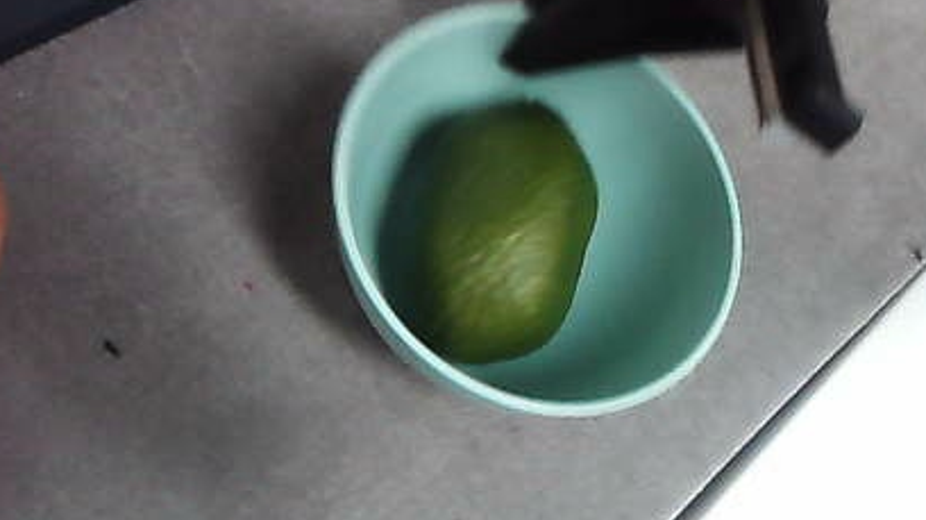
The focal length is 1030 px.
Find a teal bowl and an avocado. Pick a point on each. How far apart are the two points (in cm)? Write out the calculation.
Teal bowl: at (686, 309), depth: about 32.5 cm
Avocado: at (495, 230), depth: about 29.7 cm
Gap across the image: about 6.1 cm
Depth gap = 32.5 - 29.7 = 2.8 cm
Distance = sqrt(gap across the image^2 + depth gap^2) = sqrt(6.1^2 + 2.8^2) = 6.7 cm
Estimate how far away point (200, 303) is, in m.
0.31
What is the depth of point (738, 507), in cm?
37.4
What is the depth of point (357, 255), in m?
0.27
